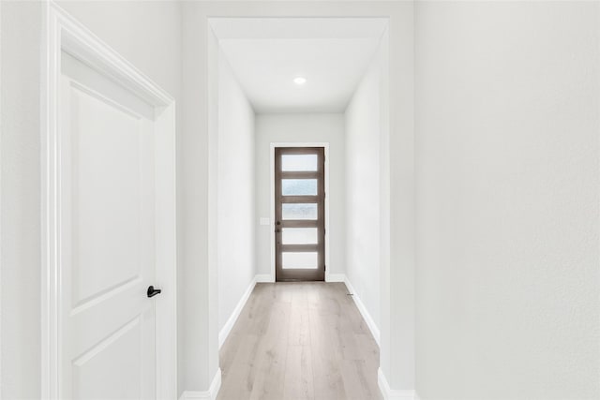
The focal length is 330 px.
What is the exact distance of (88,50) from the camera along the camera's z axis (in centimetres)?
117

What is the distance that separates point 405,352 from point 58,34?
2320 millimetres

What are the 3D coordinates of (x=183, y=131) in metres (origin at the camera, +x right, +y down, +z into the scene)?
(-0.73, -0.43, 2.09)

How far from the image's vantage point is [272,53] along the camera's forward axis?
10.6ft

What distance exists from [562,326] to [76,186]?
160cm

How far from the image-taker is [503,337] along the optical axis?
3.86ft

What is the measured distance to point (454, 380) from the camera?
1.57m

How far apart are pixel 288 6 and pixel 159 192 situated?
4.58ft

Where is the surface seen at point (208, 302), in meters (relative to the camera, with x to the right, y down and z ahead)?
(-0.58, 0.65, 2.11)

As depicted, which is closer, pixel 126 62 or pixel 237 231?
pixel 126 62

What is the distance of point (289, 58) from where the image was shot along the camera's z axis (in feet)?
11.0

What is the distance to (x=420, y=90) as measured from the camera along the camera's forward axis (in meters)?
1.99

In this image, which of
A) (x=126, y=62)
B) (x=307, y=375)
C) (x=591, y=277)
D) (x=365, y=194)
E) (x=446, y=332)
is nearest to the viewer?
(x=591, y=277)

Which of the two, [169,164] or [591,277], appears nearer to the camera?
[591,277]

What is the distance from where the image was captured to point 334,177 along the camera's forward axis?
546cm

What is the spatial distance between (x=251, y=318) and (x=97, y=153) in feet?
9.59

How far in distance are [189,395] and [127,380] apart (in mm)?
676

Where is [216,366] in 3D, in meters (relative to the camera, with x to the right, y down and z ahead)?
(-0.58, 1.15, 2.30)

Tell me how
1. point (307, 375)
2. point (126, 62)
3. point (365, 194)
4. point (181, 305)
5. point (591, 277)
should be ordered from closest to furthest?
point (591, 277) < point (126, 62) < point (181, 305) < point (307, 375) < point (365, 194)

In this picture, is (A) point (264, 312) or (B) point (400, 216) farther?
(A) point (264, 312)

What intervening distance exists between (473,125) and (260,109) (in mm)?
4120

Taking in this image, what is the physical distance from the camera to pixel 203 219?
2.10m

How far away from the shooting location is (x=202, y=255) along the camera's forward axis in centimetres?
211
